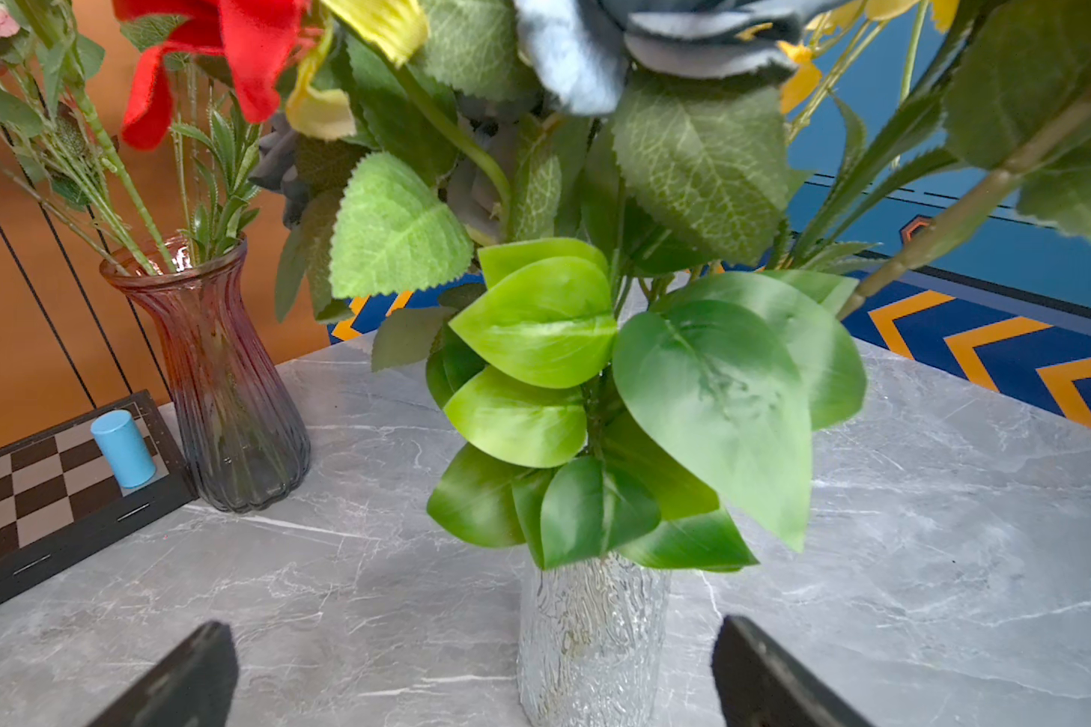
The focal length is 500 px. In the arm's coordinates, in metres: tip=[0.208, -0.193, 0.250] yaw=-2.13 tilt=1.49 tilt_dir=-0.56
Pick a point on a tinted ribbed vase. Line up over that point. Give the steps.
Tinted ribbed vase: pixel (222, 386)
Spot straight below the gripper: below the picture
Gap right in the picture ~ -0.209 m
Gap up in the picture ~ 0.280 m
Picture right, in the arm's axes = (cos(yaw), sin(yaw)) = (cos(-2.13), sin(-2.13)) = (-0.531, -0.848)
Picture up, in the arm's axes = (-sin(yaw), cos(yaw)) = (0.848, -0.531)
Move = gap right * picture right + gap up * picture up = -0.209 * (-0.531, -0.848) + 0.280 * (0.848, -0.531) = (0.348, 0.029) m
Target = tip + move = (0.208, -0.193) + (0.348, 0.029) = (0.556, -0.164) m
Length of the move = sqrt(0.348**2 + 0.029**2) = 0.349 m
Lined up before moving (within 0.02 m)? 0.349 >= 0.02, so no
